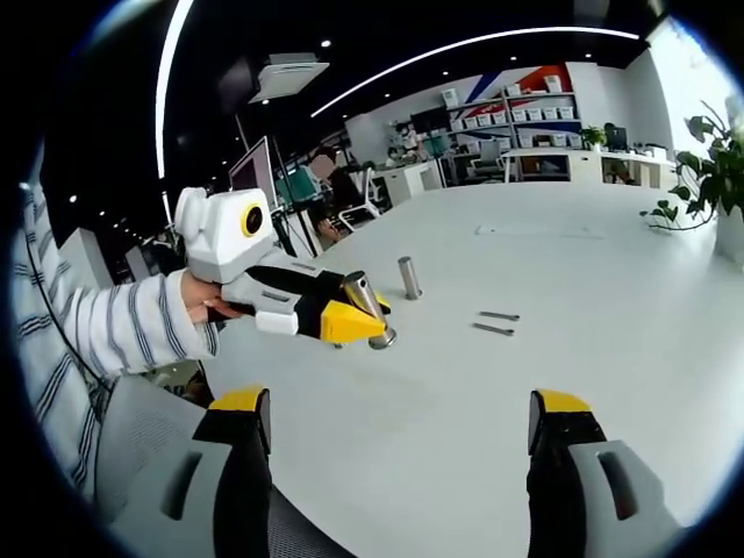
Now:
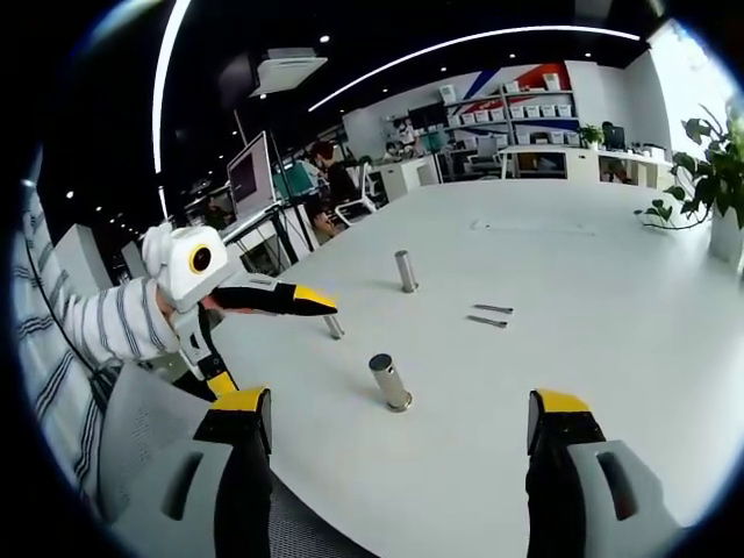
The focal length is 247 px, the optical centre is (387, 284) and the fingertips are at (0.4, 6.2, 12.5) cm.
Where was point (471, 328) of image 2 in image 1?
[477, 335]
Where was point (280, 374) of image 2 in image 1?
[280, 383]
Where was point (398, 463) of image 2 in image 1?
[399, 469]
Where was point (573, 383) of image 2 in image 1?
[576, 387]
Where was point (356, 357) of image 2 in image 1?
[358, 364]
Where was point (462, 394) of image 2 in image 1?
[466, 401]
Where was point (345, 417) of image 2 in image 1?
[346, 424]
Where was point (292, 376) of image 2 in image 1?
[292, 384]
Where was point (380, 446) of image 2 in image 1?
[381, 453]
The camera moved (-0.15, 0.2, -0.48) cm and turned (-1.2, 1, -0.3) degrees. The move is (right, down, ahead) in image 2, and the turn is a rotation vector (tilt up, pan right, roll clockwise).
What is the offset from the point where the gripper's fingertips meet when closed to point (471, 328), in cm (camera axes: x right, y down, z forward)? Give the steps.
In image 1: (477, 335)
Lens distortion: small
Without the rotation = (477, 335) rotated by (1.2, -1, 0.3) degrees = (472, 330)
Disparity in y = 330 - 328 = 2 px, too small to triangulate
Depth ≈ 28.3 cm
Right of the camera ≈ 10.1 cm
Down from the camera ≈ 5.3 cm
From the fingertips = (right, down, depth) - fingertips = (10.1, 5.3, 28.3) - (0.4, 6.2, 12.5) = (9.7, -0.9, 15.8) cm
Would closing now pinch that exact spot? no
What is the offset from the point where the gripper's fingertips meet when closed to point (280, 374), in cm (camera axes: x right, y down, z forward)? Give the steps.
In image 1: (280, 383)
Lens distortion: too large to triangulate
Depth ≈ 30.0 cm
Right of the camera ≈ -14.7 cm
Down from the camera ≈ 12.4 cm
From the fingertips = (right, down, depth) - fingertips = (-14.7, 12.4, 30.0) - (0.4, 6.2, 12.5) = (-15.1, 6.2, 17.5) cm
Would closing now pinch that exact spot? no
